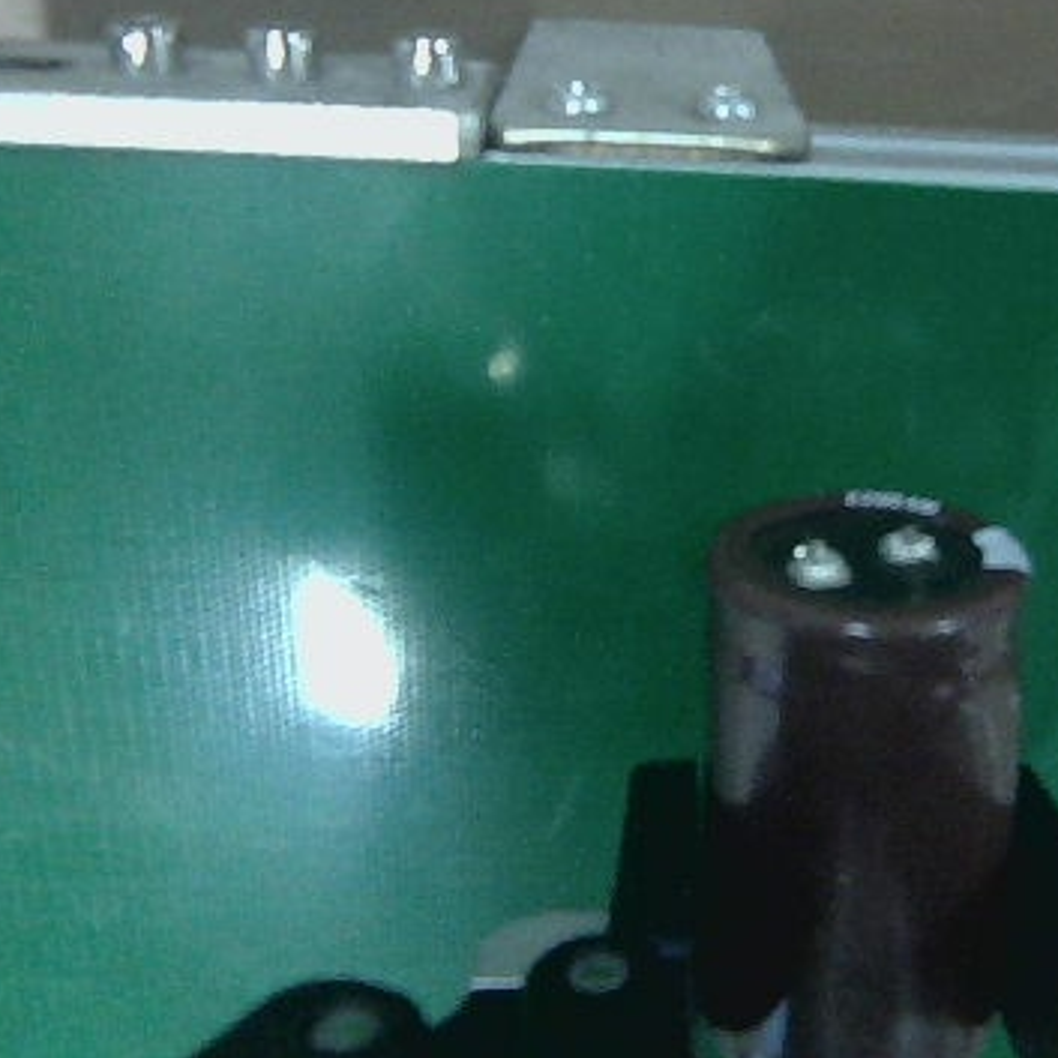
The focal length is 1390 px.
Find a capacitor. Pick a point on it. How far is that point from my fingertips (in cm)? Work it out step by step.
Where the fingertips would meet: at (834, 847), depth: about 16.0 cm
Capacitor: at (861, 771), depth: about 12.7 cm
Forward = object depth - fingertip depth = 12.7 - 16.0 = -3.3 cm
Right of the fingertips: about 0.0 cm
Down from the fingertips: about -1.9 cm
Straight-line distance = sqrt(forward^2 + right^2 + down^2) = sqrt((-3.3)^2 + 0.0^2 + (-1.9)^2) = 3.8 cm
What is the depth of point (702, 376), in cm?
15.4
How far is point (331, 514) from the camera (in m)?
0.157
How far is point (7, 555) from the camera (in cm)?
15.5
